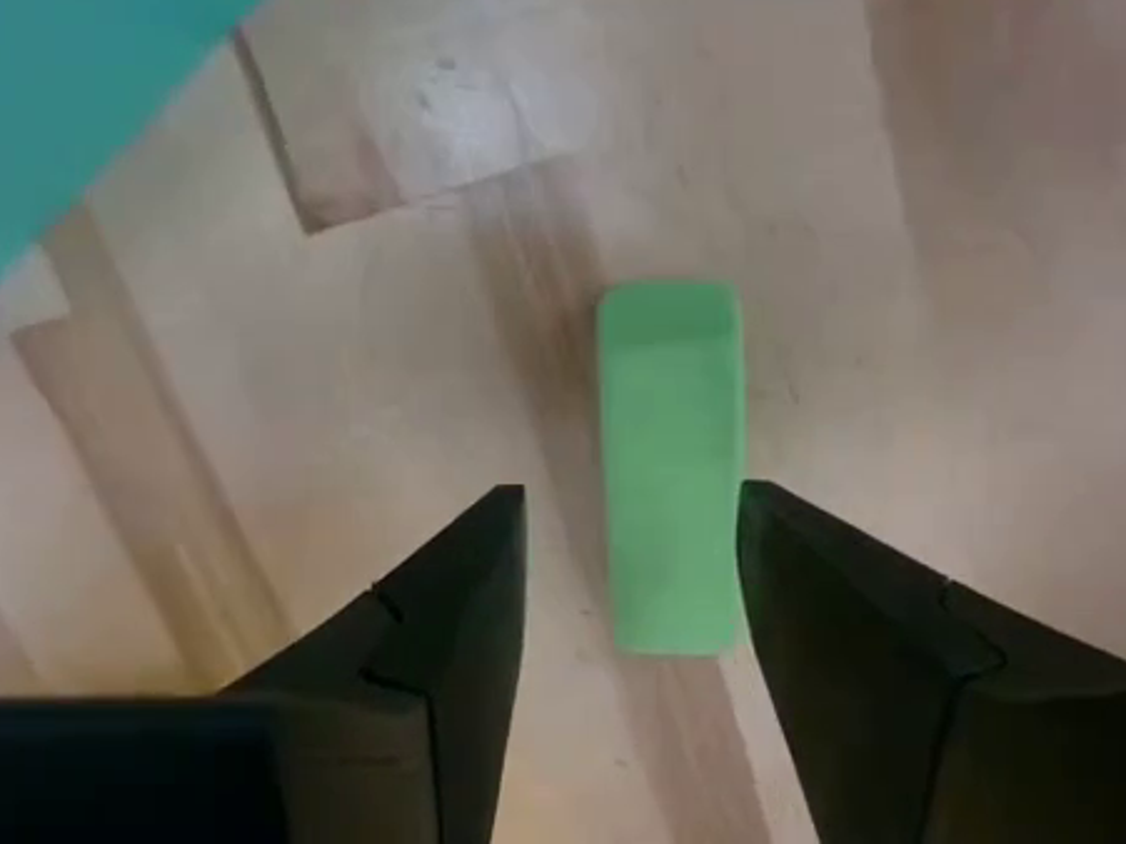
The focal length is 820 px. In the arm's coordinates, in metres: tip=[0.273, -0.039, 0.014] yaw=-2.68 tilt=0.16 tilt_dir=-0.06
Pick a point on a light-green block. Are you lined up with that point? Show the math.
Light-green block: pixel (672, 468)
Where the gripper would land: (652, 480)
Error right in the image ≈ 0.003 m
Error up in the image ≈ 0.002 m
Image right, in the arm's axes = (cos(yaw), sin(yaw)) = (cos(-2.68), sin(-2.68)) = (-0.895, -0.445)
Image up, in the arm's axes = (-sin(yaw), cos(yaw)) = (0.445, -0.895)
Move = error right × image right + error up × image up = 0.003 × (-0.895, -0.445) + 0.002 × (0.445, -0.895) = (-0.002, -0.003) m
Target = tip + move = (0.273, -0.039) + (-0.002, -0.003) = (0.271, -0.042) m
Distance to move = √((-0.002)² + (-0.003)²) = 0.004 m
Lined up (within 0.02 m)? 0.004 < 0.02, so yes
